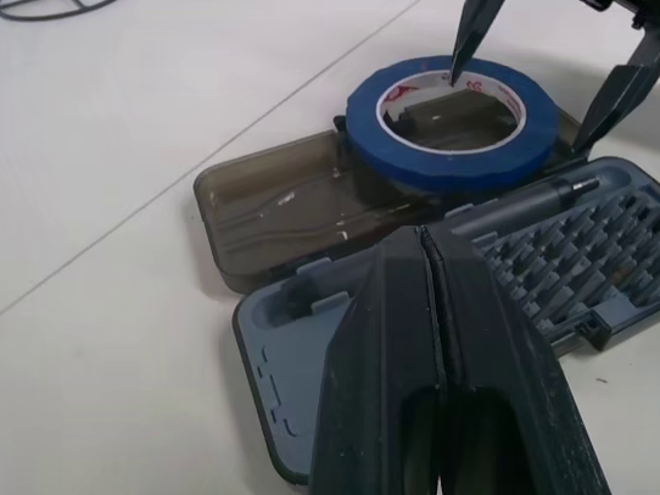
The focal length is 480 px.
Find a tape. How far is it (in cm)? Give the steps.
Position in the image: (504, 162)
Opposite edges: (346, 124), (557, 124)
Span in pixels = 557 − 346 = 211 px
Physical span ≈ 10.6 cm
Depth = focal length × physical span / span in pixels = 480 × 10.6 / 211 = 24.1 cm
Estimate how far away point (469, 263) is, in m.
0.078
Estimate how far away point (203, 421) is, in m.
0.170
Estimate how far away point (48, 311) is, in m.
0.206
